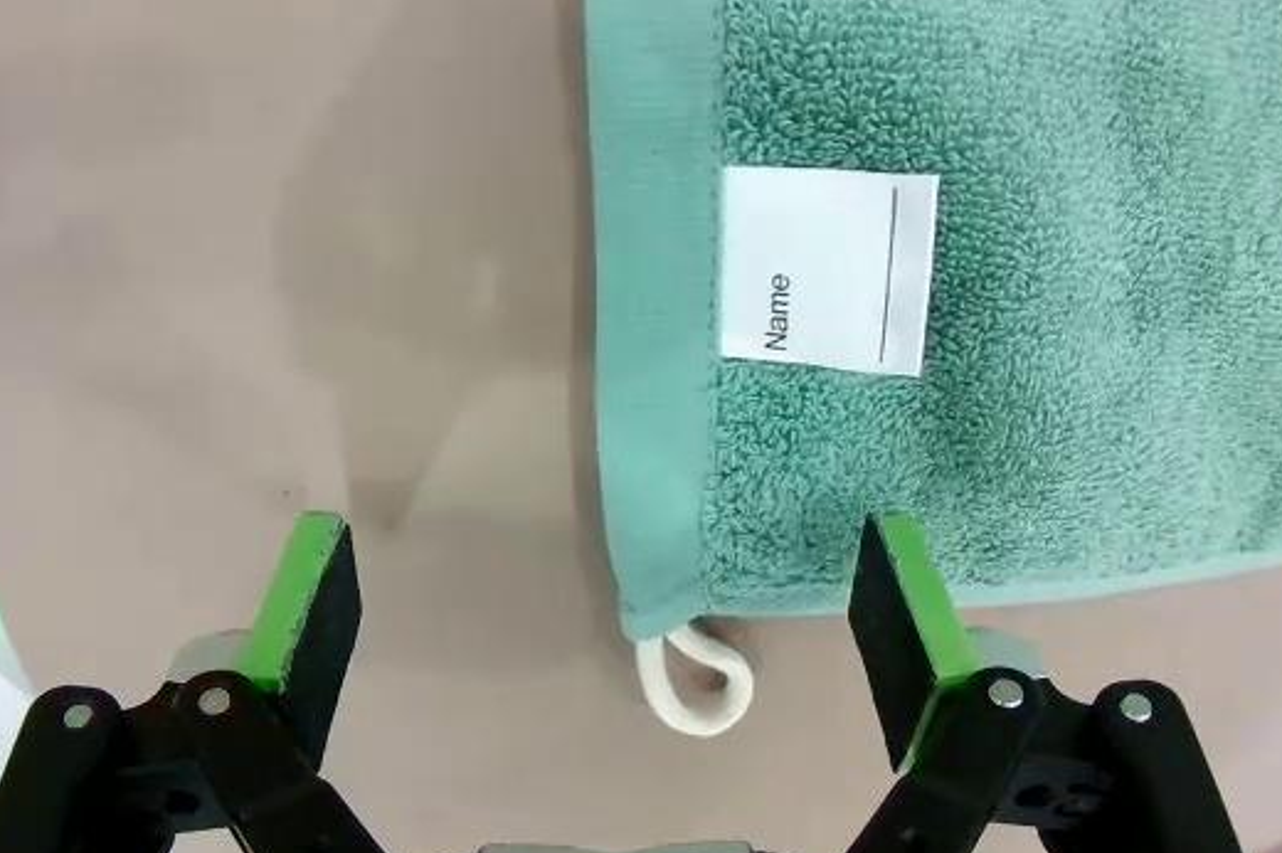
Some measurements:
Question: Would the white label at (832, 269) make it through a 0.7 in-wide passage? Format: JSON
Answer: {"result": false}

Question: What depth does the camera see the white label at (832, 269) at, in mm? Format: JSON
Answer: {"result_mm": 132}

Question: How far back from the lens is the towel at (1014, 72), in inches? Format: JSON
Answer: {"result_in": 4.7}

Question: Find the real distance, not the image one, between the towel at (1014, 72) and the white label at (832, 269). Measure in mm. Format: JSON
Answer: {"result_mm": 42}

